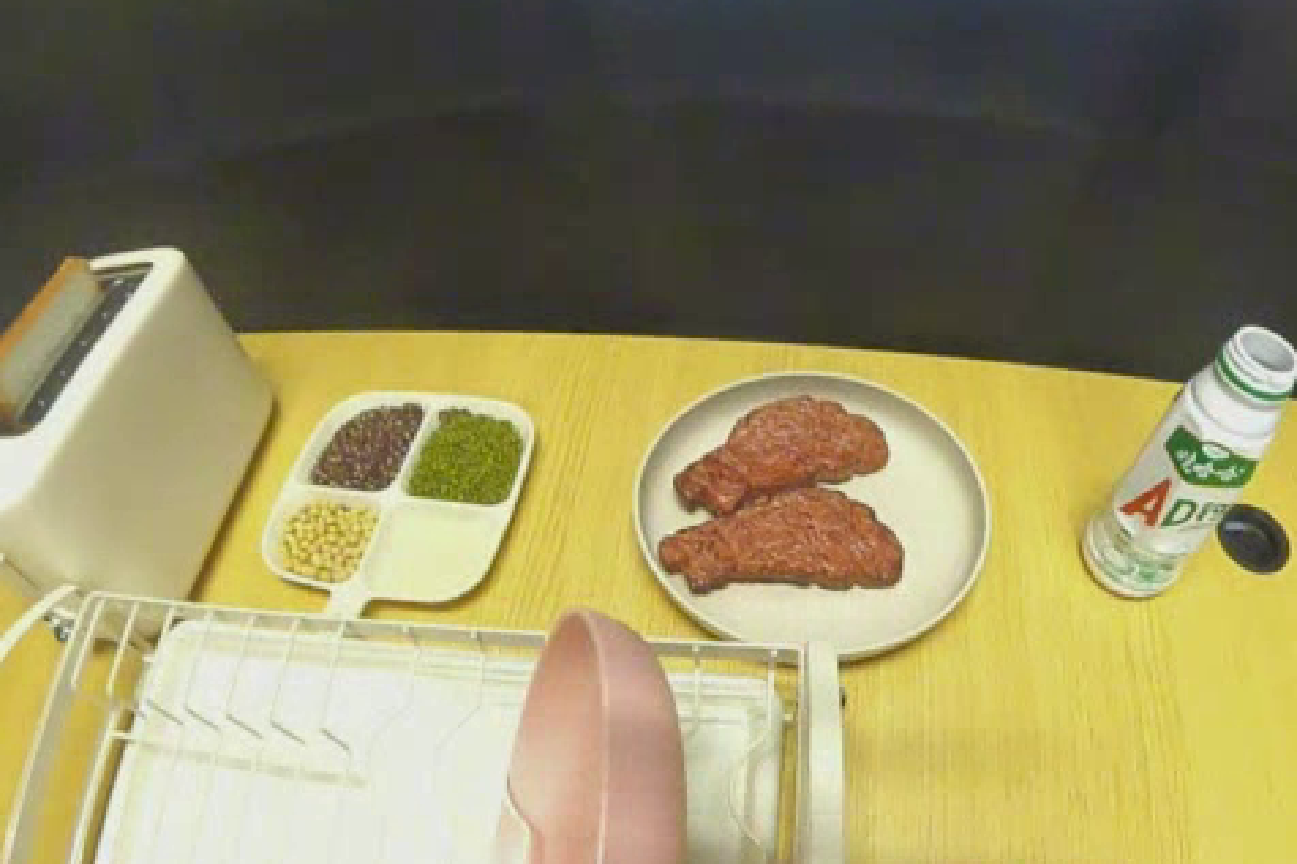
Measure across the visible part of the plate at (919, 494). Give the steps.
True size ~ 20.4 cm
Opposite edges: (639, 481), (988, 541)
Size in the image = sqrt((988 - 639)**2 + (541 - 481)**2) = 354 px
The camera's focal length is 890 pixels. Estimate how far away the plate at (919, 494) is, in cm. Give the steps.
Depth = focal length * true size / size in the image = 890 * 20.4 / 354 = 51.3 cm
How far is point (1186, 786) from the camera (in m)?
0.418
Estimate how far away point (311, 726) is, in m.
0.426
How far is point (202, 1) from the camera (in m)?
0.362
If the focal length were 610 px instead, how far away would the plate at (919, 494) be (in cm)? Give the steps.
Depth = focal length * true size / size in the image = 610 * 20.4 / 354 = 35.2 cm
